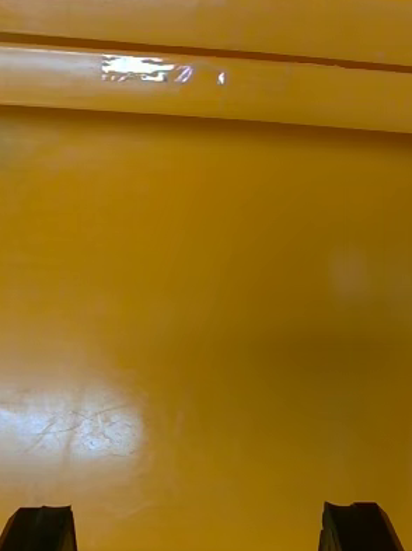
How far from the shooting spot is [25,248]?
0.220 meters

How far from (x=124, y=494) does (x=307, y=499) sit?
3.56 inches

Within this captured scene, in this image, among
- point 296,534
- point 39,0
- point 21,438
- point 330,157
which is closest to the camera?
point 39,0

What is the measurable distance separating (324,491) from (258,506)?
3.3 cm

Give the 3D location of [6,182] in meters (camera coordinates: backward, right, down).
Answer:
(-0.209, -0.076, -0.035)

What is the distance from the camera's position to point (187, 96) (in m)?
0.139

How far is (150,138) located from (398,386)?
0.512 feet

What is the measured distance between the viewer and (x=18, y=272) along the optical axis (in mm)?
223

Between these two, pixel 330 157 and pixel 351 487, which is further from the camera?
pixel 351 487

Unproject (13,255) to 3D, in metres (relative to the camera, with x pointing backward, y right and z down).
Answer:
(-0.221, -0.077, -0.008)

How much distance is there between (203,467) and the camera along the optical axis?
265 millimetres

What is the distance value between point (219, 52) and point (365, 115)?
4.1cm

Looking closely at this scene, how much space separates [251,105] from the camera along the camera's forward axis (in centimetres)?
14.1

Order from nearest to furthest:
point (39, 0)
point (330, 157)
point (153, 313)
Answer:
point (39, 0), point (330, 157), point (153, 313)

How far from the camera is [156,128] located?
0.204 m

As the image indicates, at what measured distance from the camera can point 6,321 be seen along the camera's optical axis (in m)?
0.232

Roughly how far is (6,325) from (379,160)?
0.166 metres

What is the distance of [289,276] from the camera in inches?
9.02

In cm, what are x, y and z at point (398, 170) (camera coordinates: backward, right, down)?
(-21.4, 7.5, -4.1)

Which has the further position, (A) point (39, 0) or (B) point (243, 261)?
(B) point (243, 261)

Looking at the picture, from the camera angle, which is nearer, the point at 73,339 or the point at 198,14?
the point at 198,14

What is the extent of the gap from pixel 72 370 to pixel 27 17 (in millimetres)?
153

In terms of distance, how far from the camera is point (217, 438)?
0.259 meters
